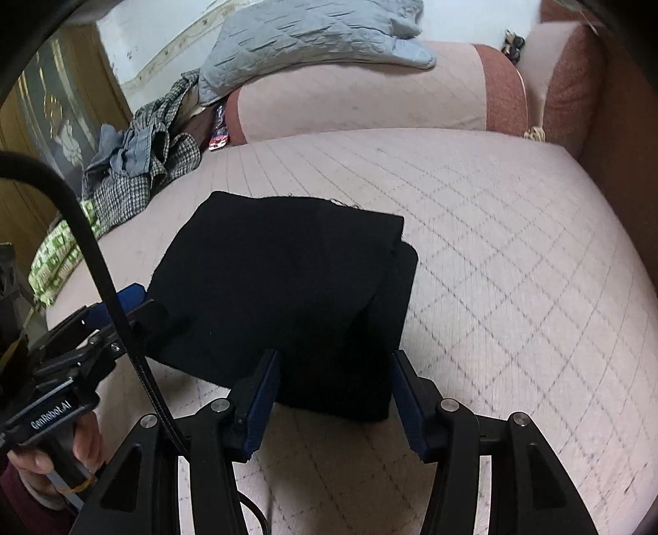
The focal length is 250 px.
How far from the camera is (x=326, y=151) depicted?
15.27 inches

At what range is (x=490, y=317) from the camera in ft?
0.490

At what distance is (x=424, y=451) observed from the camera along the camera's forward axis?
0.204ft

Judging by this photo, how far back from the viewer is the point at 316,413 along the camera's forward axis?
0.140 meters

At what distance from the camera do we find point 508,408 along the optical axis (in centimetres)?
10.8

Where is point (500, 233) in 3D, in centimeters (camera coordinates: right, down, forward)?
(15.9, -5.5, 19.4)

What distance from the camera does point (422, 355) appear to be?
14.7 centimetres

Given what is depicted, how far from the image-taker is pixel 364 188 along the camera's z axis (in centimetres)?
28.2

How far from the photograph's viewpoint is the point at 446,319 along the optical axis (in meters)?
0.159

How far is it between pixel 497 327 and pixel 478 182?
0.648 ft

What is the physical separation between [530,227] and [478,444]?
23.3 centimetres

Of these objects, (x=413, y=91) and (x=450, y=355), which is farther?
(x=413, y=91)

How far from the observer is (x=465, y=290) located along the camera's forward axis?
0.553ft

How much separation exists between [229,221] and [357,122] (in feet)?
1.499

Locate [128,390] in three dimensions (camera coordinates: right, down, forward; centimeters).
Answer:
(-19.8, 9.7, 17.5)

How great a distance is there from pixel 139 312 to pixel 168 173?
65.7 centimetres

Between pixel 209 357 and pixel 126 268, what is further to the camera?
pixel 126 268

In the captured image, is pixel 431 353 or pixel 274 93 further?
pixel 274 93

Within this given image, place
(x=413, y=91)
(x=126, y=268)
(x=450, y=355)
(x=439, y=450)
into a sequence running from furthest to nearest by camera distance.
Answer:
1. (x=413, y=91)
2. (x=126, y=268)
3. (x=450, y=355)
4. (x=439, y=450)

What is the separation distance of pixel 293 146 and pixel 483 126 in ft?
1.308

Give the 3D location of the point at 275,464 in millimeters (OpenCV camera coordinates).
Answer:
(-33, 103, 123)

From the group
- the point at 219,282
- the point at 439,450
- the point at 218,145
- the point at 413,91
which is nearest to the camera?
the point at 439,450

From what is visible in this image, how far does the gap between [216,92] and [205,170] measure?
314mm
